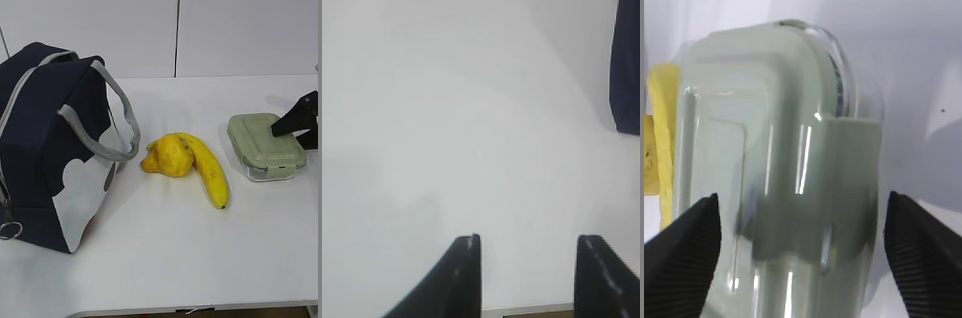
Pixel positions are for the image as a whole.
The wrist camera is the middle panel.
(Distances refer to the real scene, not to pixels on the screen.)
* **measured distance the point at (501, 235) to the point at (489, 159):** 7.6 centimeters
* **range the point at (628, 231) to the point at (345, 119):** 28.9 centimeters
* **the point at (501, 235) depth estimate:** 36.5 centimeters
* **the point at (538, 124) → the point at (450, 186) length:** 10.2 centimeters
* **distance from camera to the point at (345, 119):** 46.0 centimeters
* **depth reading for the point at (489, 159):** 40.9 centimeters
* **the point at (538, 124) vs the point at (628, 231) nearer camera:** the point at (628, 231)
